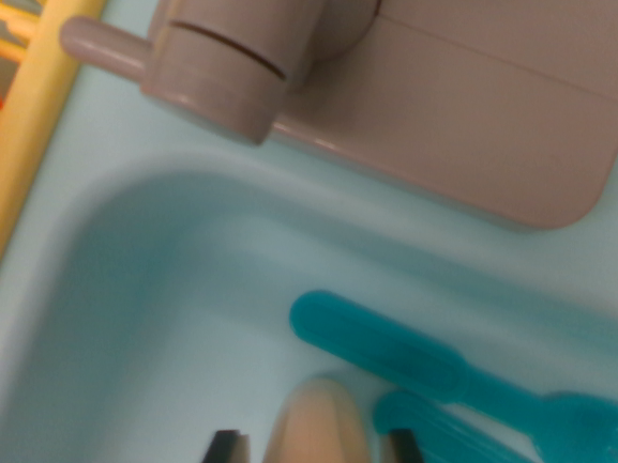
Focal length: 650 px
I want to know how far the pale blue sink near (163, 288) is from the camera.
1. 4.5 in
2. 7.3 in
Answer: 2.
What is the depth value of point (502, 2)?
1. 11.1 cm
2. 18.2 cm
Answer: 1.
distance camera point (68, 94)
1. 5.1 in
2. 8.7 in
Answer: 1.
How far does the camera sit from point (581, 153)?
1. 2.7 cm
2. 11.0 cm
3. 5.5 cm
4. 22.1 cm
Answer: 2.
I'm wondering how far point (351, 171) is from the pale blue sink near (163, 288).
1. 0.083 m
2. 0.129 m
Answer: 1.
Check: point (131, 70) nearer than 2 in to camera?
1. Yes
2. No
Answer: 2.
